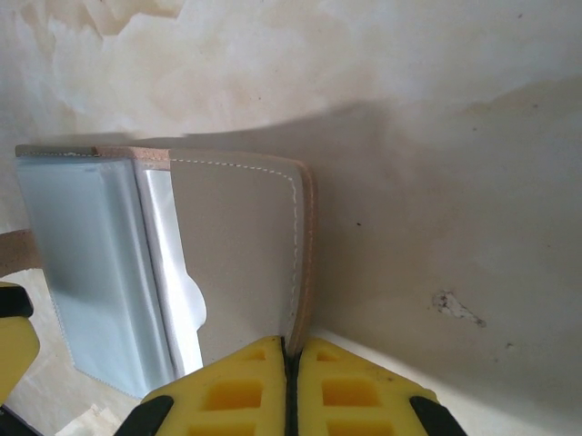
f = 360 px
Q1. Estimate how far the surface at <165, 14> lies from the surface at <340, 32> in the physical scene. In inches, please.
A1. Around 2.1 in

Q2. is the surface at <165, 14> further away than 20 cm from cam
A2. No

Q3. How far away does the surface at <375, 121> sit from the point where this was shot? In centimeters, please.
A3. Around 7.9 cm

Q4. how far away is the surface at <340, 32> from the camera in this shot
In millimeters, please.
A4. Around 77 mm

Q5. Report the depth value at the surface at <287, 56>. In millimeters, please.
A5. Around 85 mm

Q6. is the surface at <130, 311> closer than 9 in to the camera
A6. Yes

